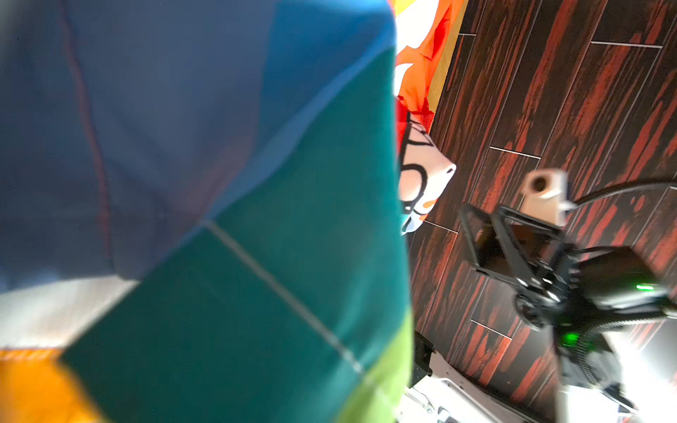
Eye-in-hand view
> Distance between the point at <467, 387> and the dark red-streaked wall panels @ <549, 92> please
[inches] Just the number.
23.9
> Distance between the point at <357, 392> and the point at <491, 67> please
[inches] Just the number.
28.3
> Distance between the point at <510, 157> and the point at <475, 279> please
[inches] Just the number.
12.7
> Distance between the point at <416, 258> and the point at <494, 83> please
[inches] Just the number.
18.8
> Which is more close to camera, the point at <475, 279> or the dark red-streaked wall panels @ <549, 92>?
dark red-streaked wall panels @ <549, 92>
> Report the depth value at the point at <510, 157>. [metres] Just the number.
0.586
